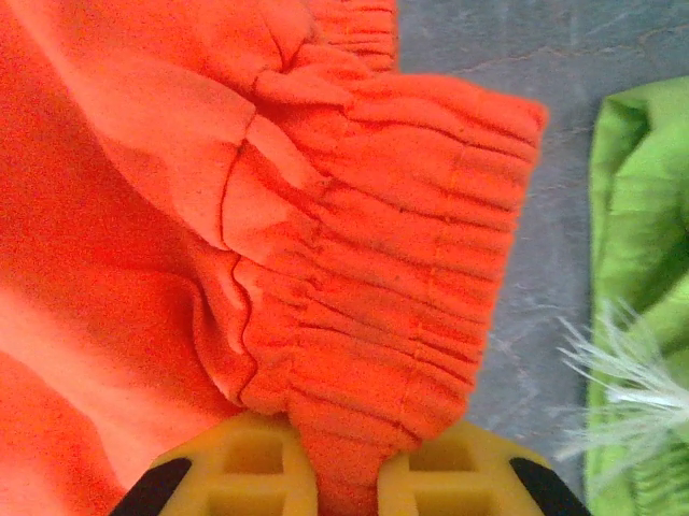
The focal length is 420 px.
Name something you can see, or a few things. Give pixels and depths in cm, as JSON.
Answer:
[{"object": "frayed white drawstring", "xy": [624, 387], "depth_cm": 14.5}]

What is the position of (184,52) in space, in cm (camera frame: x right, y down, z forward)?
(-3.6, -4.4, 9.1)

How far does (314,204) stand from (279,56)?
0.037 metres

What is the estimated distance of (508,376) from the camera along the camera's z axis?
159mm

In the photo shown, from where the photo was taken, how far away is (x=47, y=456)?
0.135 metres

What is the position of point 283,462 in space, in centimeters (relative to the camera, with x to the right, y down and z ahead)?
(-1.0, 3.2, 6.4)

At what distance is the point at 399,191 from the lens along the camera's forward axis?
6.7 centimetres

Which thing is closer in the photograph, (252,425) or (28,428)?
(252,425)

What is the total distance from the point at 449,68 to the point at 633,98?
0.203ft

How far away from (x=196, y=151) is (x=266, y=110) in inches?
0.62

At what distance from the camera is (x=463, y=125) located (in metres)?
0.066

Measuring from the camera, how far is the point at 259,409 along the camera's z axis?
0.071 metres

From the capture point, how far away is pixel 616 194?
147 millimetres

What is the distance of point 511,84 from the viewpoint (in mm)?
141

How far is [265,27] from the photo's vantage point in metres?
0.089

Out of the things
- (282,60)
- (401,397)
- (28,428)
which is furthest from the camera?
(28,428)

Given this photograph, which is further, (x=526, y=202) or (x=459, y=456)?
(x=526, y=202)

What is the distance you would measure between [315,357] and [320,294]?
10mm
